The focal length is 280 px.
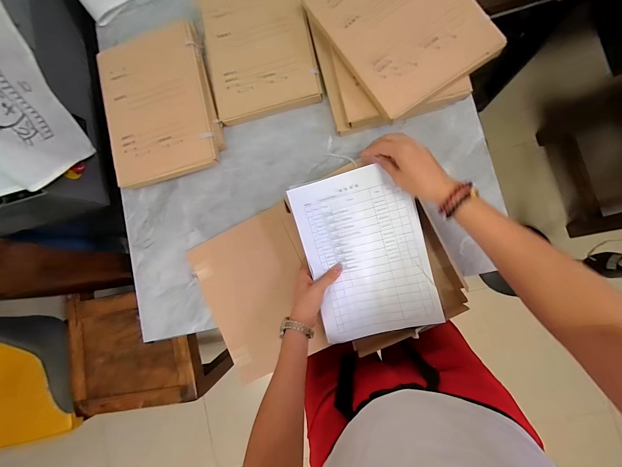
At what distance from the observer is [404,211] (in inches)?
19.25

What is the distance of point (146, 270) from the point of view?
637mm

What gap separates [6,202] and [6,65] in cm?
26.1

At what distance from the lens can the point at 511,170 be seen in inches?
54.09

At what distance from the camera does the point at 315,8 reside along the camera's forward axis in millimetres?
523

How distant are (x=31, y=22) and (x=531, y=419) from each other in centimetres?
132.4

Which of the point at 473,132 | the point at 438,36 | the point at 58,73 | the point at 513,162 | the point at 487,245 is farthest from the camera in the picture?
the point at 513,162

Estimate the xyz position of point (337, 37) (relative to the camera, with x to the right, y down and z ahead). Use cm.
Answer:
(4.8, -36.0, 51.4)

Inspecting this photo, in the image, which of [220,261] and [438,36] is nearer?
[438,36]

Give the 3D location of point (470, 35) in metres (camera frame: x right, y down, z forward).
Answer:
(0.268, -0.333, 0.469)

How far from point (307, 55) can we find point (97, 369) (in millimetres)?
1260

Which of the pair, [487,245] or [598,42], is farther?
[598,42]

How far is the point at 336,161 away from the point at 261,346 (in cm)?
42.8

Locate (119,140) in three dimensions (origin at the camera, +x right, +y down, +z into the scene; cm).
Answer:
(-41.2, -19.9, 60.2)

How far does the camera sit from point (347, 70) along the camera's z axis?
53.7 cm

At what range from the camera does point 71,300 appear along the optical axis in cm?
103.0

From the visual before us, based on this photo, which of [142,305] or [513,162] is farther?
[513,162]

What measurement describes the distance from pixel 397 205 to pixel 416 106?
0.19 m

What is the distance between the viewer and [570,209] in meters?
1.25

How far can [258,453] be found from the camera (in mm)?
359

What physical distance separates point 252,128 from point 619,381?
646 millimetres

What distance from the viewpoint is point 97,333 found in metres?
1.03

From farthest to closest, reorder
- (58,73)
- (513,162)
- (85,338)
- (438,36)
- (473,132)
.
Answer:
(513,162) > (85,338) > (58,73) > (473,132) > (438,36)
